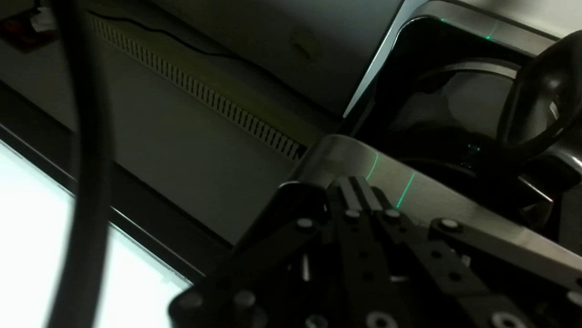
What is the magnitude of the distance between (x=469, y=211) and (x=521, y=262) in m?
0.082

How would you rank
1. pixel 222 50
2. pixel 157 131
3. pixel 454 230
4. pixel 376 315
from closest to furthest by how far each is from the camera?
pixel 376 315 < pixel 454 230 < pixel 157 131 < pixel 222 50

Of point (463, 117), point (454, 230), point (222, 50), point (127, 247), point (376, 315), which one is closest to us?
point (376, 315)

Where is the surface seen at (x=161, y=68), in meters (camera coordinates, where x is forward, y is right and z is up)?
(0.713, -0.278, 0.203)

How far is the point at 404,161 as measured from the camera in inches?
9.53

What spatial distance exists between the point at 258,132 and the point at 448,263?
59.5 centimetres

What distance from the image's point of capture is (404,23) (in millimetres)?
326

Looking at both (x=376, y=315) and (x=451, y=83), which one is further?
(x=451, y=83)

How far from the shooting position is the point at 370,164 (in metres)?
0.192

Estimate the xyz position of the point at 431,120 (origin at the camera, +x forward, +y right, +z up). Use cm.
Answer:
(26.2, 11.0, 3.4)

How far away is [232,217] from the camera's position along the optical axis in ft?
1.966

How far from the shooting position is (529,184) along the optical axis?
182 mm

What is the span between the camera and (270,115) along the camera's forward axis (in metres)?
0.647

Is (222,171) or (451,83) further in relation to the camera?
(222,171)

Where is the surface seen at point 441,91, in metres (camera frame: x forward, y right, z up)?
(0.287, 0.129, 0.062)

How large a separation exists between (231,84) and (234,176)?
18.7cm

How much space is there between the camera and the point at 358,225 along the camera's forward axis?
0.123 metres

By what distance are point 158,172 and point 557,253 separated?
59.6 centimetres

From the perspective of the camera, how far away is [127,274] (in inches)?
23.00

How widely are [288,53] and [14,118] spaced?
0.515 meters

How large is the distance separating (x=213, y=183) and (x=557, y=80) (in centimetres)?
52.9

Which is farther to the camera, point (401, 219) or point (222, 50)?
point (222, 50)

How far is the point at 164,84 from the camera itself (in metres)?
0.736
